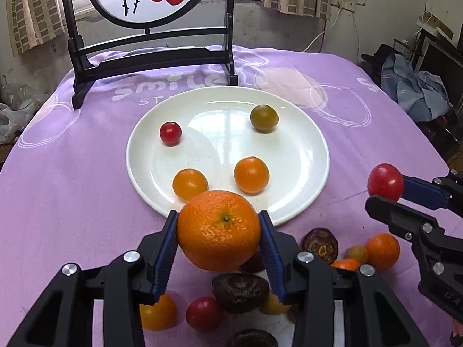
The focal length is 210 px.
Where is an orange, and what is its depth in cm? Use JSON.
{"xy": [219, 230], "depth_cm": 9.5}
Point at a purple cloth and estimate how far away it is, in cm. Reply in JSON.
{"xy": [63, 201], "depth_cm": 22.3}
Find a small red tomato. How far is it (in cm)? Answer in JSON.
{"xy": [385, 180], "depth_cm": 10.6}
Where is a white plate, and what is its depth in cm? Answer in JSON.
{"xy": [219, 135], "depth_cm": 30.4}
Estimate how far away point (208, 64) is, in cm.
47.6
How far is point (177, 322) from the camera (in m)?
0.149
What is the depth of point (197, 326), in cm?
13.5
